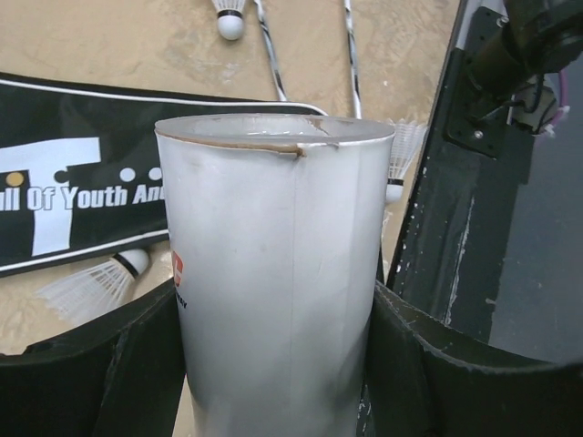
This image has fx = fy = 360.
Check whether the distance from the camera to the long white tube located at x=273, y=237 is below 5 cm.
No.

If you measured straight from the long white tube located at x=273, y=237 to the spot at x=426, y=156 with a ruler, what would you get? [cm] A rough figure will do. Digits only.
35

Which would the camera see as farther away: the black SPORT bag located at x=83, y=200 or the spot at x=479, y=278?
spot at x=479, y=278

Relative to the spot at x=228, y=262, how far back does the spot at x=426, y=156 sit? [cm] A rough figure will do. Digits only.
31

